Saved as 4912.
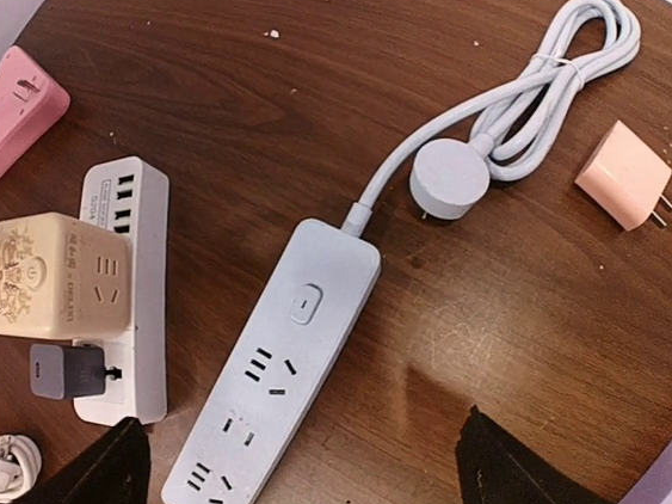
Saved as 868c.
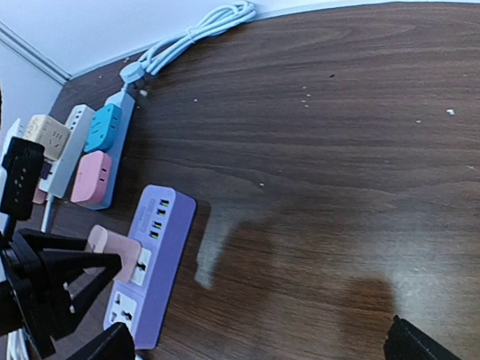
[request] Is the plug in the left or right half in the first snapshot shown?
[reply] Left.
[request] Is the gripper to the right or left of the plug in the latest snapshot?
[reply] Right.
